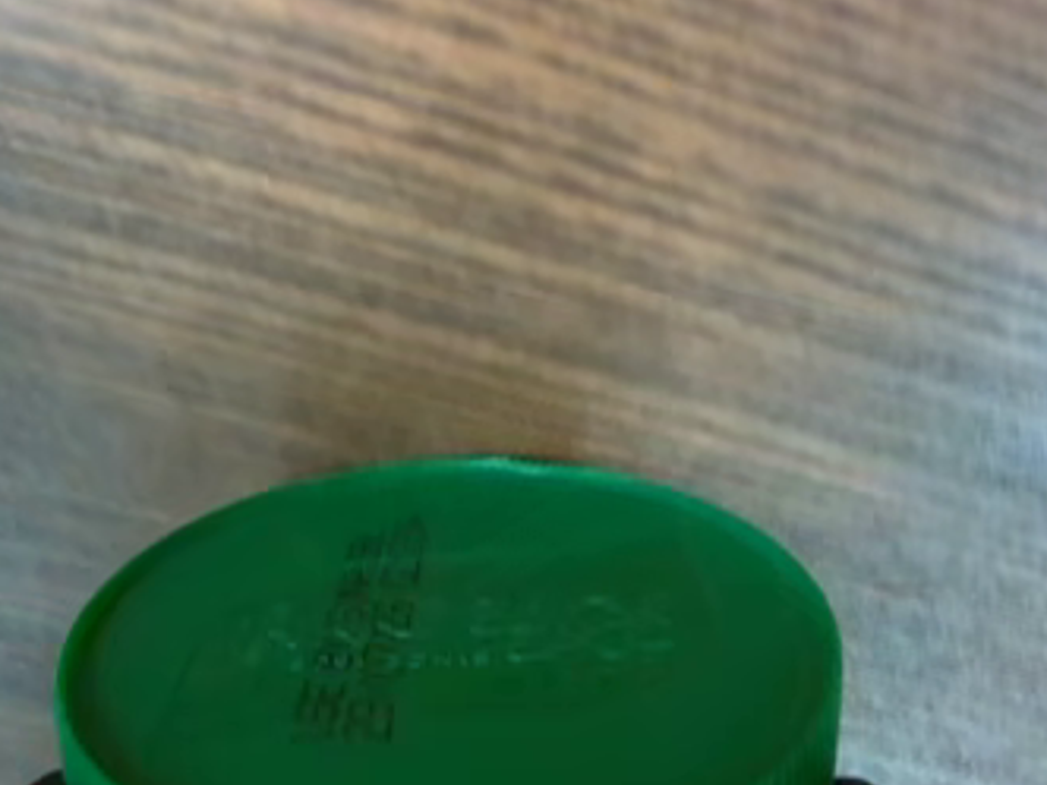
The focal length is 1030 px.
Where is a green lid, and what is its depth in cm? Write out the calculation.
Position in the image: (452, 688)
Edges: (64, 737), (833, 742)
Apparent size = sqrt((833 - 64)**2 + (742 - 737)**2) = 769 px
Actual size ~ 5.9 cm
Depth = focal length * actual size / apparent size = 1030 * 5.9 / 769 = 7.9 cm
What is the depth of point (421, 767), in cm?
7.5
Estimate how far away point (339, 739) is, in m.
0.078
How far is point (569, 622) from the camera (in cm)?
9.0
